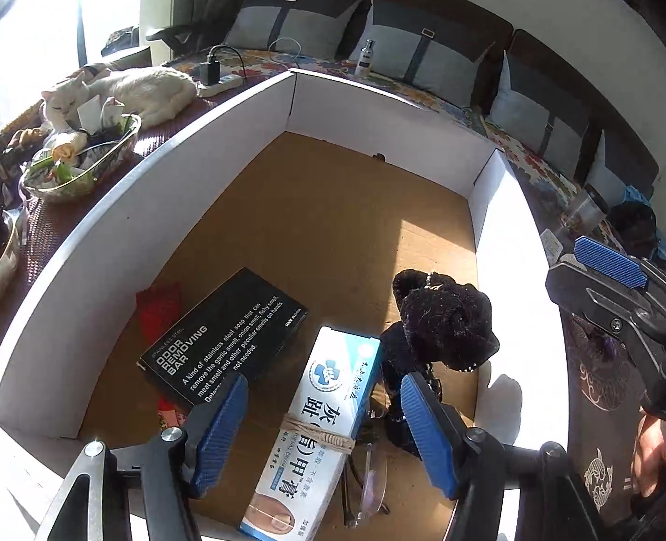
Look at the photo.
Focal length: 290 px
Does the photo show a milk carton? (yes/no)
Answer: no
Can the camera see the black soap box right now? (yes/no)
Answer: yes
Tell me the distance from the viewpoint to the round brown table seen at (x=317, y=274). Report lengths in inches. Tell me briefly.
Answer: This image doesn't seem to have a round brown table in it.
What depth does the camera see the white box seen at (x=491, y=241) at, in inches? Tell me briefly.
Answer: Roughly 11.5 inches from the viewpoint.
